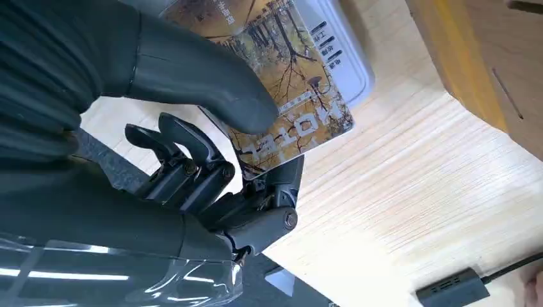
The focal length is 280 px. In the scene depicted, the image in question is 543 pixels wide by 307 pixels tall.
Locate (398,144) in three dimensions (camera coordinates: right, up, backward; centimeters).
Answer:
(9.1, 0.8, -19.9)

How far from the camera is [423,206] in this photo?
24.0cm

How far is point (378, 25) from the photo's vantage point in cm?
15.4

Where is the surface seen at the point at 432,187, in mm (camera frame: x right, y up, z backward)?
(133, -27, -227)

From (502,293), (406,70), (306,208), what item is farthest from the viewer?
(502,293)

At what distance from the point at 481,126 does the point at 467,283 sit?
0.676ft

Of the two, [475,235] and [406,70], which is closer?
[406,70]

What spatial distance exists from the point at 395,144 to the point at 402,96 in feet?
0.124

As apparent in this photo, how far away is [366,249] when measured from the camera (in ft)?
0.890

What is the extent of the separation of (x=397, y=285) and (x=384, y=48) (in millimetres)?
277

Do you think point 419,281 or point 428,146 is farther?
point 419,281

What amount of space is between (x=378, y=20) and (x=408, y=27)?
1.8 centimetres

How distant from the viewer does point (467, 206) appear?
0.244m

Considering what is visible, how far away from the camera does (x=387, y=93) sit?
17.6cm

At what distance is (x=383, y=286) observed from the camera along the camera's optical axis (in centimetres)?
31.8

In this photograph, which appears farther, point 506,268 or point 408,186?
point 506,268

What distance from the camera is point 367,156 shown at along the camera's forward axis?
203mm

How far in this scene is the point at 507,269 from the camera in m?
0.309

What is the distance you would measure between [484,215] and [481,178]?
52 millimetres

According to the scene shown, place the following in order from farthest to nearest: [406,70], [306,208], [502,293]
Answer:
1. [502,293]
2. [306,208]
3. [406,70]

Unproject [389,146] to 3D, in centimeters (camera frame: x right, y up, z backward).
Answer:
(8.5, 0.7, -20.0)

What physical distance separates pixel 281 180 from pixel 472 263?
294mm

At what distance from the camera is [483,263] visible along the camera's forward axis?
302mm
